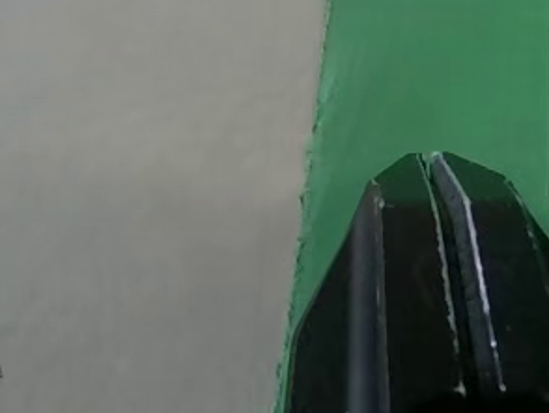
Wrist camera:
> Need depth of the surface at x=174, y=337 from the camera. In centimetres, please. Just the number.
10.4
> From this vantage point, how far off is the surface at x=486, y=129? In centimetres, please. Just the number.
10.2
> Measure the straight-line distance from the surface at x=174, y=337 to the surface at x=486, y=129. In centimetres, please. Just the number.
5.1
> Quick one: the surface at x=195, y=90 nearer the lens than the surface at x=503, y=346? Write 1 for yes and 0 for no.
0
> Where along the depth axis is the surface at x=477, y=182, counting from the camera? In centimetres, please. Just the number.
8.3
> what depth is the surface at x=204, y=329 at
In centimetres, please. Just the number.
10.3
